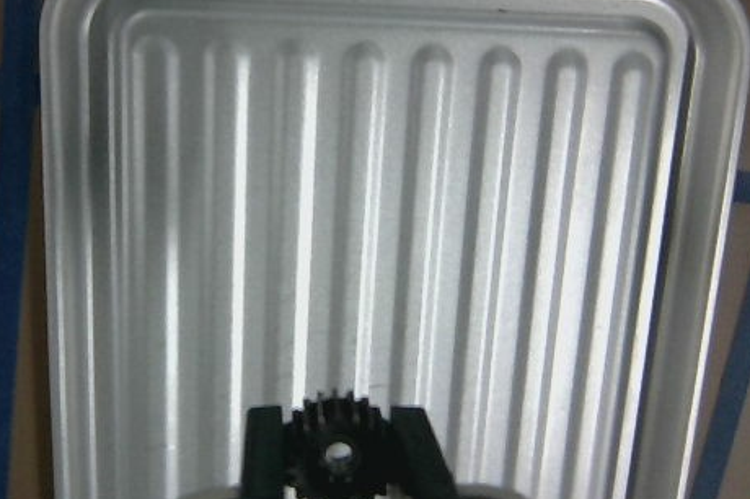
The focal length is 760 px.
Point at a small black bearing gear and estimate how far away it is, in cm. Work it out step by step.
Position in the image: (336, 442)
Opposite edges: (286, 453), (387, 453)
Size in pixels = 387 − 286 = 101 px
Actual size ≈ 1.9 cm
Depth = focal length × actual size ÷ size in pixels = 760 × 1.9 ÷ 101 = 14.3 cm
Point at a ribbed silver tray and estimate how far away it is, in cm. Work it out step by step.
Position in the image: (424, 175)
Opposite edges: (48, 237), (723, 237)
Size in pixels = 723 − 48 = 675 px
Actual size ≈ 20.4 cm
Depth = focal length × actual size ÷ size in pixels = 760 × 20.4 ÷ 675 = 23.0 cm
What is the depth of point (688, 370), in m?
0.245
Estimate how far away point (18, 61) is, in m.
0.219
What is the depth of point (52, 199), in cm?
22.0
